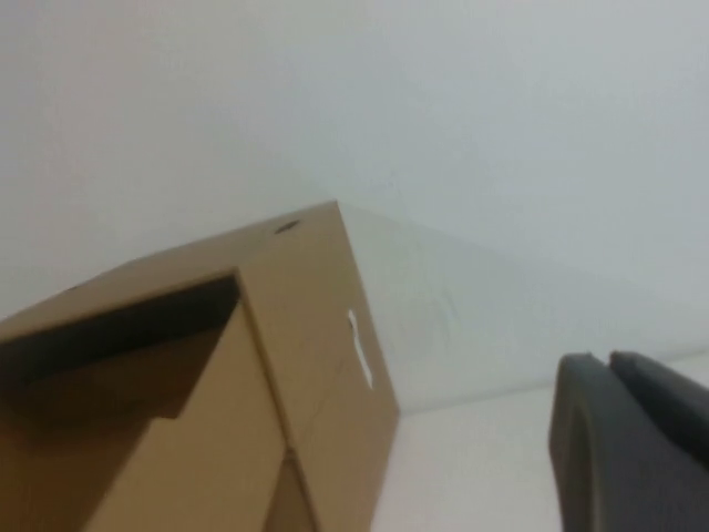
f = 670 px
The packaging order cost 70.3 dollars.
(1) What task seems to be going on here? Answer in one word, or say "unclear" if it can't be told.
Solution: Unclear
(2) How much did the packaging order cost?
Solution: The packaging order cost 70.3 dollars.
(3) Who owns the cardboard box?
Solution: I can't tell from the photo who owns it.
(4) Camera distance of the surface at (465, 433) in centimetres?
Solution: around 76.1 cm
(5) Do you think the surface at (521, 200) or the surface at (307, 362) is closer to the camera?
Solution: the surface at (307, 362)
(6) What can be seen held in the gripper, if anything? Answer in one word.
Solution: Nothing
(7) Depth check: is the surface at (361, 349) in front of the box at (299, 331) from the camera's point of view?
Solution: no
